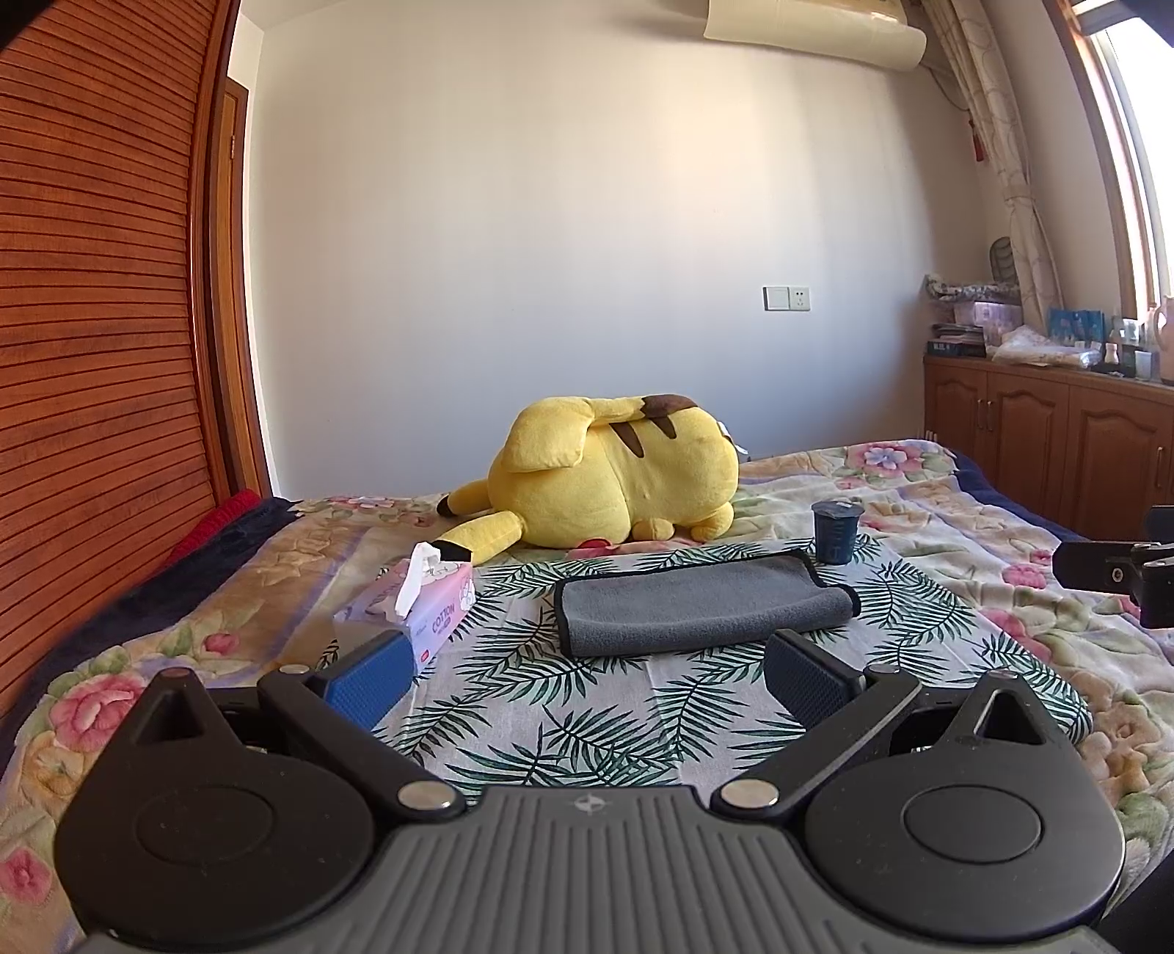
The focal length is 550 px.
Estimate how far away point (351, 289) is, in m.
1.654
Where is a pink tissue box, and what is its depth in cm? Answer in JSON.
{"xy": [442, 604], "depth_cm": 51.2}
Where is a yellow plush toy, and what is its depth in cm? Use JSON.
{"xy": [580, 468], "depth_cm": 78.2}
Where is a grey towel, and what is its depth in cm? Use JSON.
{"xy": [715, 604], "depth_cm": 54.3}
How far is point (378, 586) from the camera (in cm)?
51.7
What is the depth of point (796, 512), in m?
0.881
